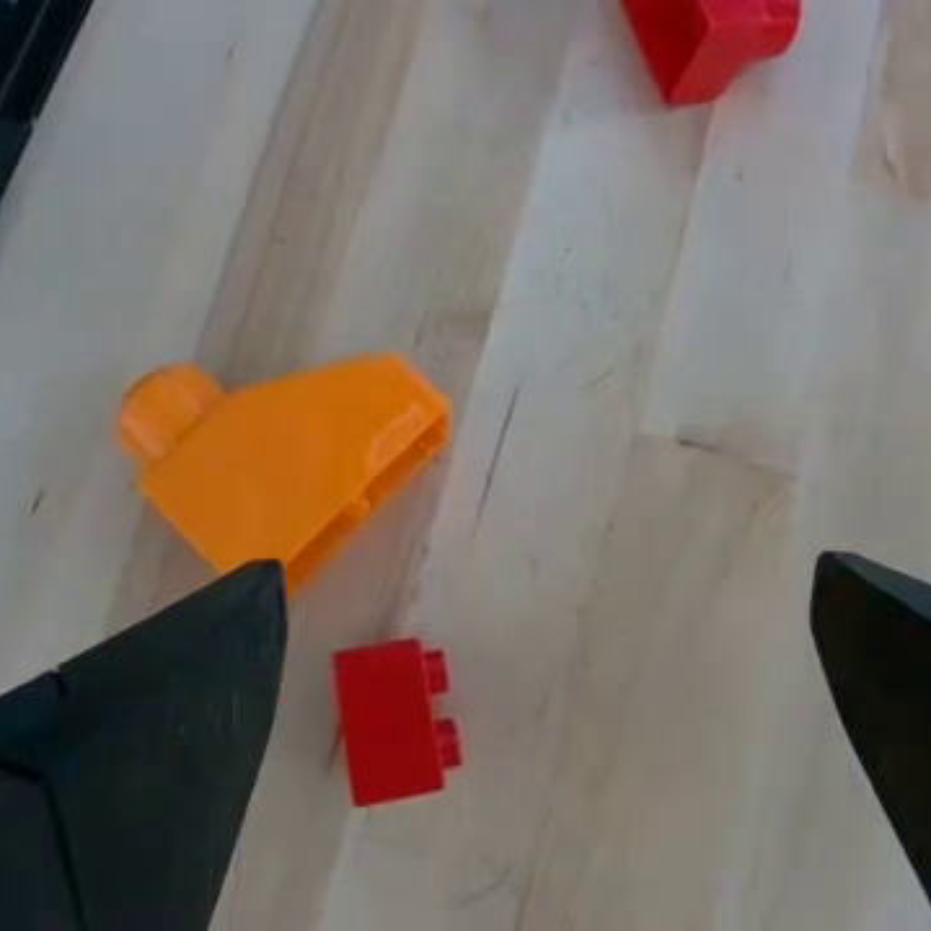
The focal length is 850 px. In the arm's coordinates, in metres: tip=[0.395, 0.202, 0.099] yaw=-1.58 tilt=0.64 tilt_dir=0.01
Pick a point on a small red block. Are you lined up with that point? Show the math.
Small red block: pixel (386, 673)
Going straight down, the gripper lands at: (535, 652)
Error right in the picture: about -0.034 m
Error up in the picture: about -0.006 m
Picture right, in the arm's axes = (cos(yaw), sin(yaw)) = (cos(-1.58), sin(-1.58)) = (-0.009, -1.000)
Picture up, in the arm's axes = (-sin(yaw), cos(yaw)) = (1.000, -0.009)
Move = error right * picture right + error up * picture up = -0.034 * (-0.009, -1.000) + (-0.006) * (1.000, -0.009) = (-0.006, 0.034) m
New position = tip + move = (0.395, 0.202) + (-0.006, 0.034) = (0.389, 0.236) m
Length of the move = sqrt((-0.006)^2 + 0.034^2) = 0.035 m
Lined up (within 0.02 m)? 0.035 >= 0.02, so no
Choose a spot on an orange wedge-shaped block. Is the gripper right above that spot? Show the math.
Orange wedge-shaped block: pixel (278, 456)
Going straight down, the gripper lands at: (535, 652)
Error right in the picture: about -0.059 m
Error up in the picture: about 0.040 m
Picture right, in the arm's axes = (cos(yaw), sin(yaw)) = (cos(-1.58), sin(-1.58)) = (-0.009, -1.000)
Picture up, in the arm's axes = (-sin(yaw), cos(yaw)) = (1.000, -0.009)
Move = error right * picture right + error up * picture up = -0.059 * (-0.009, -1.000) + 0.040 * (1.000, -0.009) = (0.041, 0.059) m
New position = tip + move = (0.395, 0.202) + (0.041, 0.059) = (0.436, 0.261) m
Length of the move = sqrt(0.041^2 + 0.059^2) = 0.072 m
Lined up (within 0.02 m)? 0.072 >= 0.02, so no
